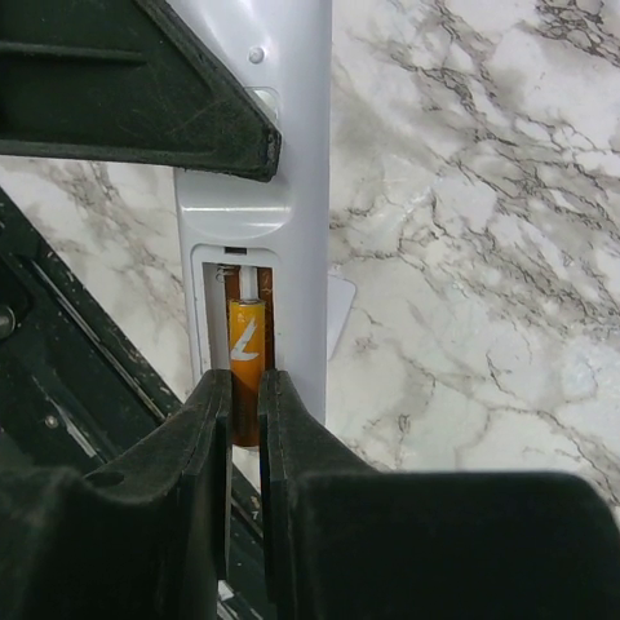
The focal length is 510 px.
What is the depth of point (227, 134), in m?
0.118
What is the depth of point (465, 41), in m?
0.332
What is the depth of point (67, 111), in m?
0.125
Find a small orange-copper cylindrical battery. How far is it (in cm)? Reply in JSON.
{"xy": [246, 313], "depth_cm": 13.9}
